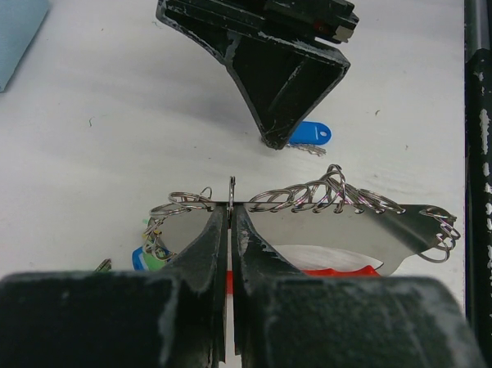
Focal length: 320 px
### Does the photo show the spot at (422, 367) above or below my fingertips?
below

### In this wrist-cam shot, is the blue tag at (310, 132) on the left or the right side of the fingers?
right

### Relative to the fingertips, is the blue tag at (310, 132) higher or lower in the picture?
higher

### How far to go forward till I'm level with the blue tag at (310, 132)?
10.6 cm

